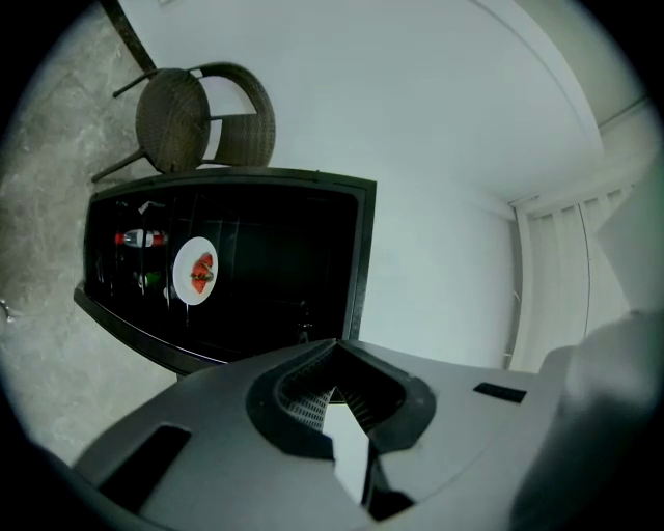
| Euclidean distance the spot at pixel (448, 341) to the spot at pixel (265, 124) (millimeters) | 1707 |
| the spot at pixel (445, 184) camera distance (millimeters) | 847 |
| plate (x, y) | (195, 273) |
